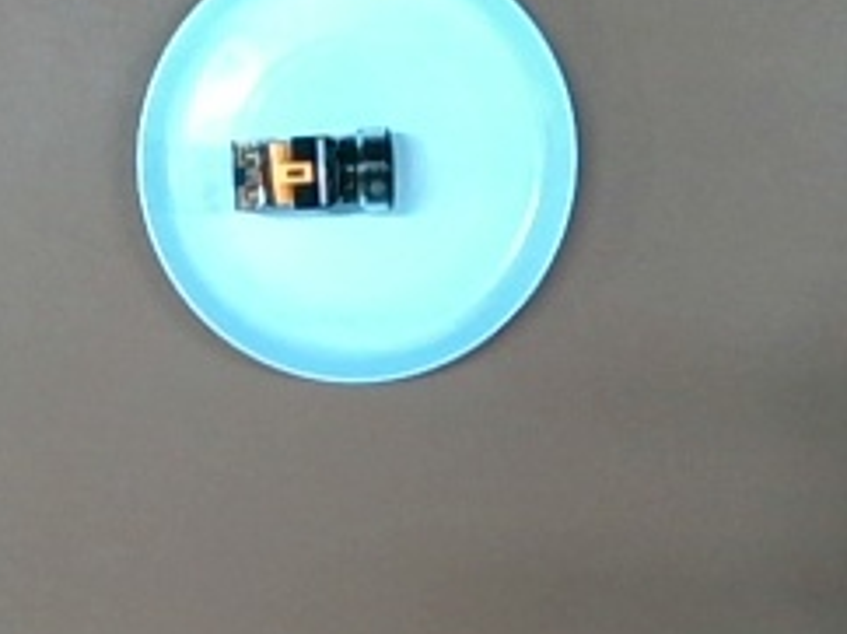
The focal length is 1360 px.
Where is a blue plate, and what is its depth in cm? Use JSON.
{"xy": [341, 29], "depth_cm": 57.2}
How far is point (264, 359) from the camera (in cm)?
58.9
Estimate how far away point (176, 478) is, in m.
0.619
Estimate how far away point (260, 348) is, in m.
0.592
